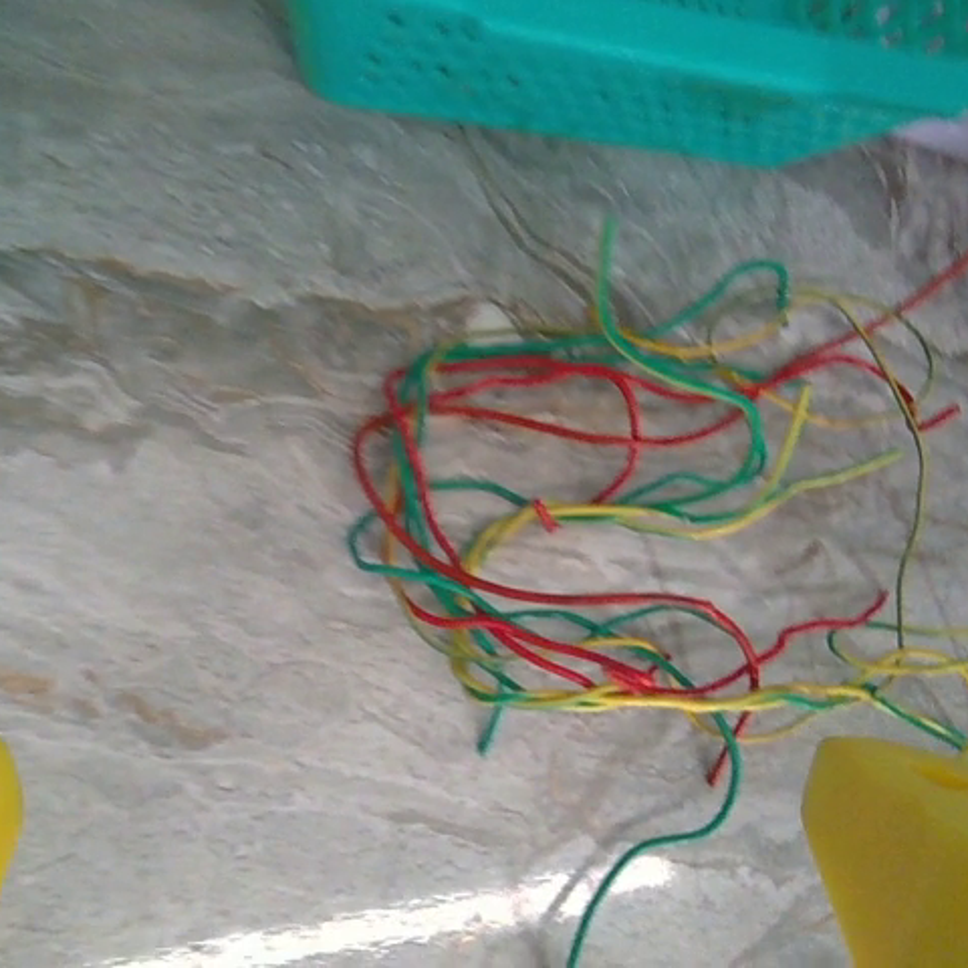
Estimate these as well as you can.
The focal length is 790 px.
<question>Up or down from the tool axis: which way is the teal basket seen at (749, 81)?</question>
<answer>Up.</answer>
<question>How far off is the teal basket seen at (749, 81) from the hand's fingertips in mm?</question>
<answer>190 mm.</answer>
